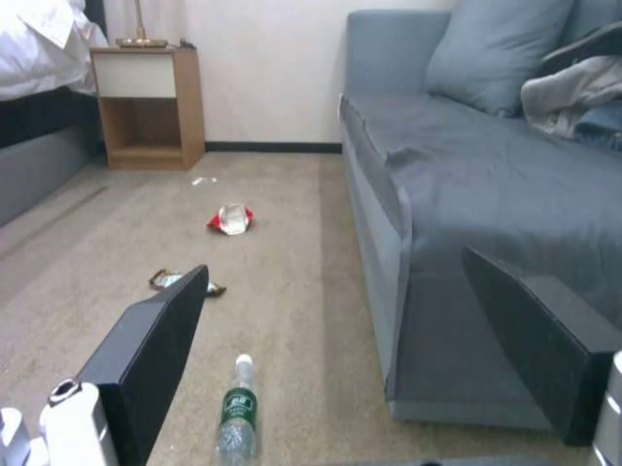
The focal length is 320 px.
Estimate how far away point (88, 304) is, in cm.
78.5
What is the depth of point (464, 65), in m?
1.161
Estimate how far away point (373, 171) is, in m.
0.627
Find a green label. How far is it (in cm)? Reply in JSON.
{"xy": [237, 415], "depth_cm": 48.0}
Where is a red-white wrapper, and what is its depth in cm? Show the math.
Position in the image: (230, 219)
Endpoints: (217, 212), (248, 227)
Size in the image = √((248 - 217)² + (227 - 212)²) = 34 px
Real size ≈ 11.1 cm
Depth = focal length × real size / size in the image = 320 × 11.1 / 34 = 104.5 cm
